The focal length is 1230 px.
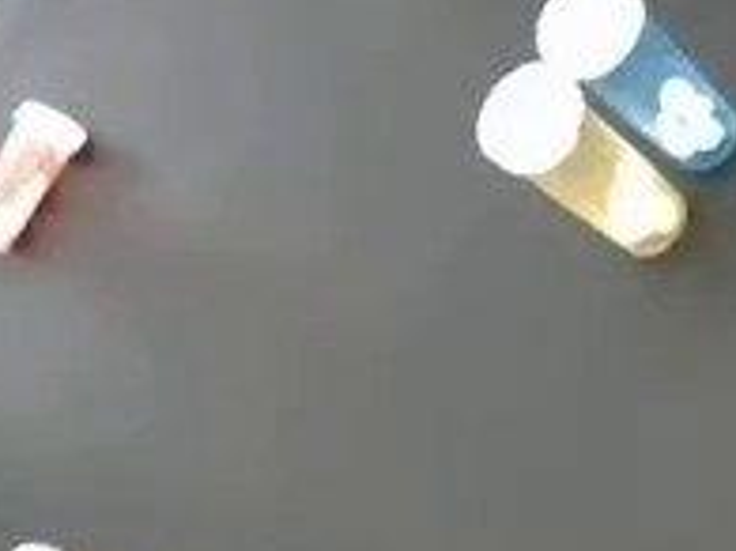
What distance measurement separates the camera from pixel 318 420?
1.317 feet

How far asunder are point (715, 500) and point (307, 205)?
204mm

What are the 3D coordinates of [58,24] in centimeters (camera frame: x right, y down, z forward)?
(-13.7, -11.3, 62.7)

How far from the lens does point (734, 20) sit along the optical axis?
1.130 ft

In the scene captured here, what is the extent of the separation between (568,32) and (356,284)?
0.141m

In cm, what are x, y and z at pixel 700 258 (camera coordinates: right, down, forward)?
(8.9, -0.5, 32.1)

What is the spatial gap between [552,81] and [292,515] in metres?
0.170

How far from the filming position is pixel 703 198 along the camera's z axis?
0.328 m

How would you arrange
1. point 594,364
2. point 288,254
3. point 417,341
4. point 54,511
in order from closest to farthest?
1. point 594,364
2. point 417,341
3. point 288,254
4. point 54,511

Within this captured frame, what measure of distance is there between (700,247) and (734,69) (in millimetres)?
54

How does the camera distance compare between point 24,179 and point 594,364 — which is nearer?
point 594,364

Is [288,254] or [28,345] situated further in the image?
[28,345]

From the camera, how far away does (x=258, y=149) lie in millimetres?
479

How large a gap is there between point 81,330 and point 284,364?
0.125m

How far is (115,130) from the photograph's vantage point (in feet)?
1.820

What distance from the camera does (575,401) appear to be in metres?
0.332

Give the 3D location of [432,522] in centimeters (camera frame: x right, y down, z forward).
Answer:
(1.9, 7.1, 35.2)

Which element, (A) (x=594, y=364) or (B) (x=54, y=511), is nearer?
(A) (x=594, y=364)

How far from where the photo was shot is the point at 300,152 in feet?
1.512

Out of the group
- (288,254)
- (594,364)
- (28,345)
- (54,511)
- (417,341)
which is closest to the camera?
(594,364)

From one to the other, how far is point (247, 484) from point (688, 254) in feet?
0.559

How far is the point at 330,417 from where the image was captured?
1.306 ft

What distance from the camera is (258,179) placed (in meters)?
0.472
